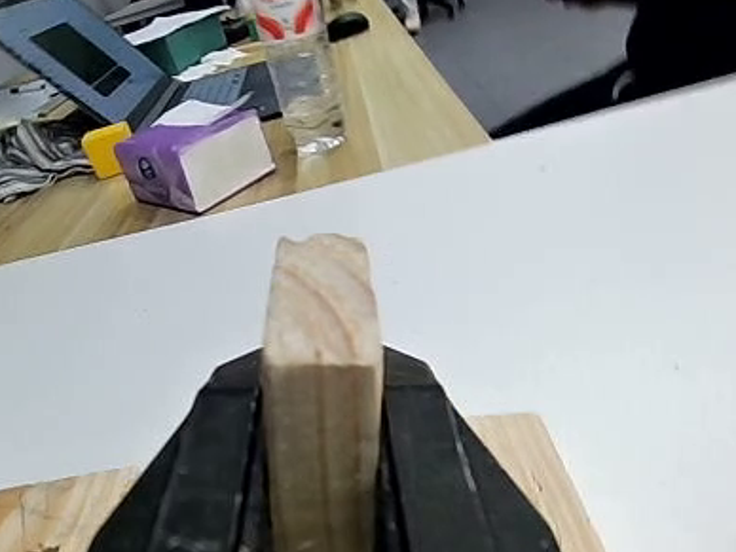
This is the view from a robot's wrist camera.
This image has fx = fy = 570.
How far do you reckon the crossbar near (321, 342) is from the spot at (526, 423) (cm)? Roughly 14.5cm.
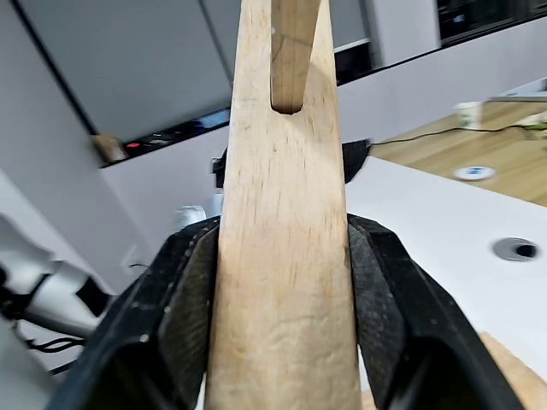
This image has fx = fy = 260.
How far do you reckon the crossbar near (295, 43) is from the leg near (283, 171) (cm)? Roughly 3.8cm.
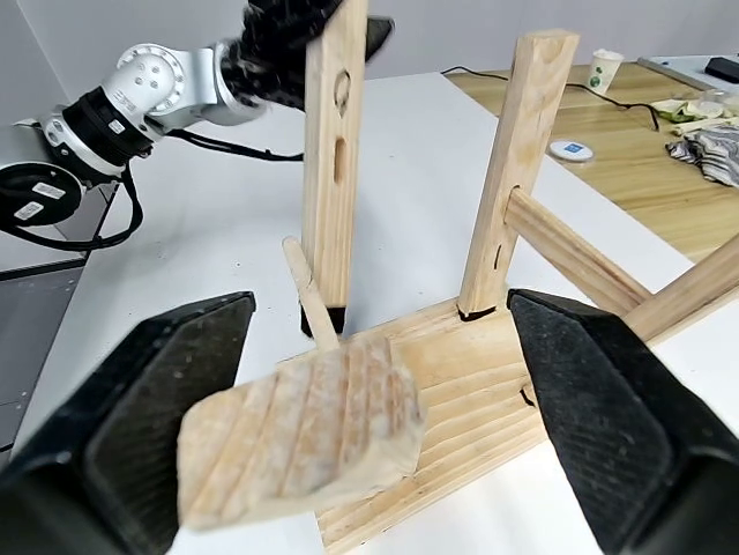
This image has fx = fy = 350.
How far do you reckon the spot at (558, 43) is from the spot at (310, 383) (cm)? Roughly 22.2cm.
